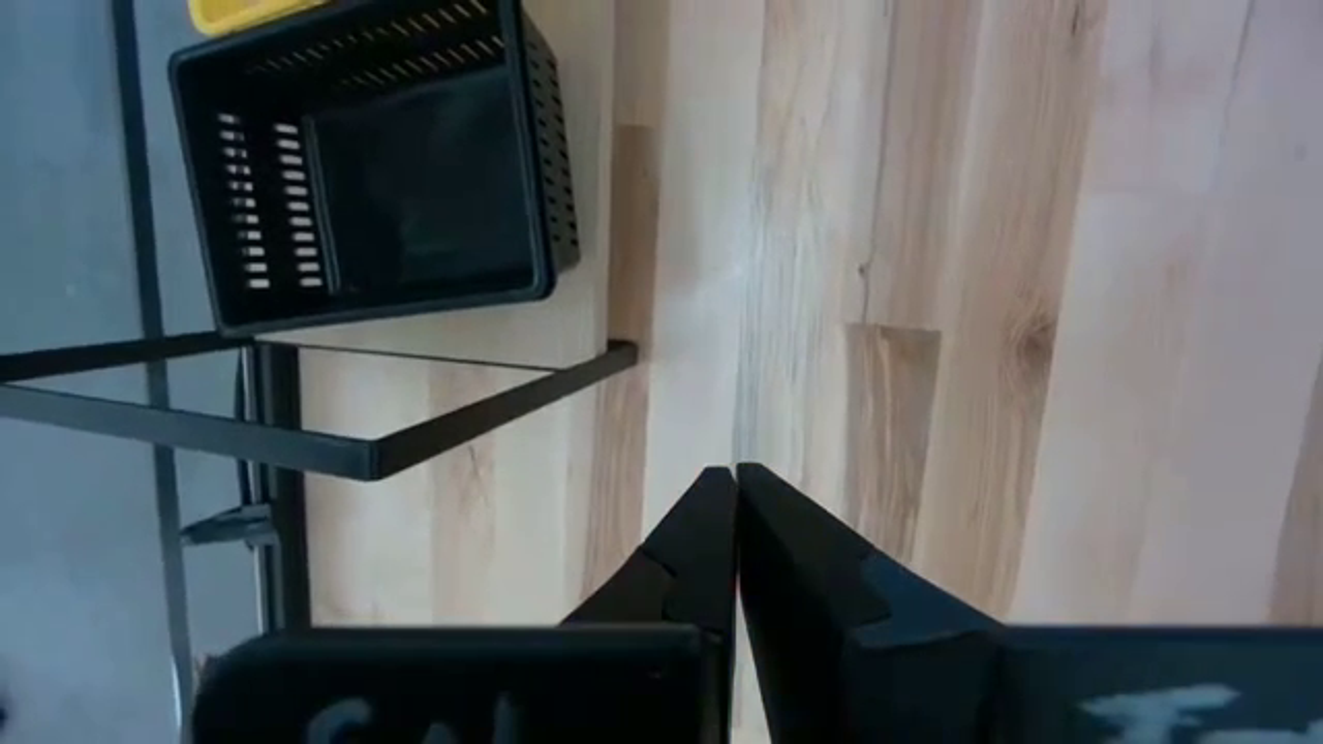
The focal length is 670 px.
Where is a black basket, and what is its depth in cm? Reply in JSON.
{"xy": [368, 110], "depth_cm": 30.2}
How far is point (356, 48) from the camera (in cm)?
26.2
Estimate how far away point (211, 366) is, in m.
0.426
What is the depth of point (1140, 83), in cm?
25.1
